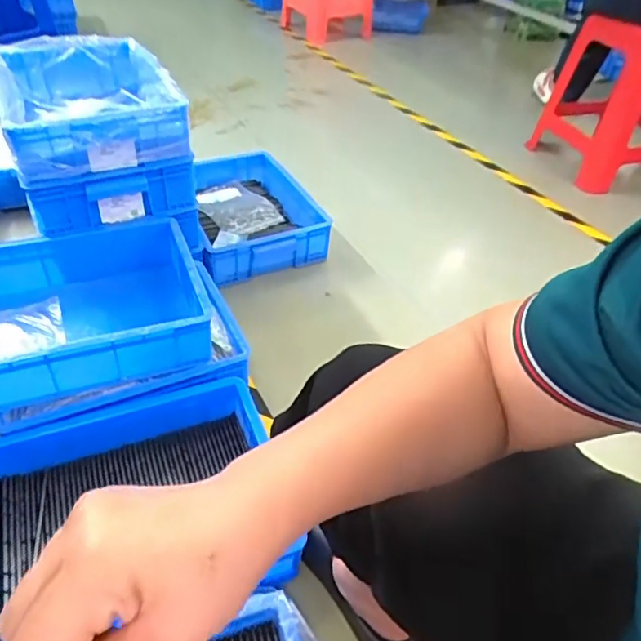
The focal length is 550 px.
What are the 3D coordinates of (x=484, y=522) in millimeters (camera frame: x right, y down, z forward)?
(129, 158, 437)

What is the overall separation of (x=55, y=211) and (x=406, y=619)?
0.916m

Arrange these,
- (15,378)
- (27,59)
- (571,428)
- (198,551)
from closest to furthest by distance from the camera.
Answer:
(198,551) < (571,428) < (15,378) < (27,59)

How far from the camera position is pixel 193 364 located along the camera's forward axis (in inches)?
36.09

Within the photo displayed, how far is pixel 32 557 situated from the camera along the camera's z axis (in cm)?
76.6

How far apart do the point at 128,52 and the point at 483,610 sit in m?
1.387

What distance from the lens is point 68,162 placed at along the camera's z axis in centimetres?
96.4

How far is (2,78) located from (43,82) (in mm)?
199

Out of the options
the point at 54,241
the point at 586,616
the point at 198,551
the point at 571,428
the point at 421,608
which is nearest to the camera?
the point at 198,551

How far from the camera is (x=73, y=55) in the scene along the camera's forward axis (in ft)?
4.157

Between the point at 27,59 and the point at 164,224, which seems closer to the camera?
the point at 164,224

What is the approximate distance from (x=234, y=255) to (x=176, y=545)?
3.495 ft

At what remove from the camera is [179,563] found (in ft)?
0.718

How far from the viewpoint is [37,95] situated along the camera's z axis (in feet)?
4.181

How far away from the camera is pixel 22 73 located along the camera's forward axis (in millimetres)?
1229

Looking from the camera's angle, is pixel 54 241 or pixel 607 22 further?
pixel 607 22

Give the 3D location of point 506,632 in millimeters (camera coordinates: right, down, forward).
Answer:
(141, 237, 425)

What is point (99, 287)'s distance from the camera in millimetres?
1091

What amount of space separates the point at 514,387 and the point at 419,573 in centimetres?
19.7

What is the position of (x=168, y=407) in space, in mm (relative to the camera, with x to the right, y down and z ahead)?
(-248, 141, 897)

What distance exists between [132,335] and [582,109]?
164.4 cm

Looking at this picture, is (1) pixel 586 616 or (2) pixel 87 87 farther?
(2) pixel 87 87

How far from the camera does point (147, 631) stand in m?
0.215
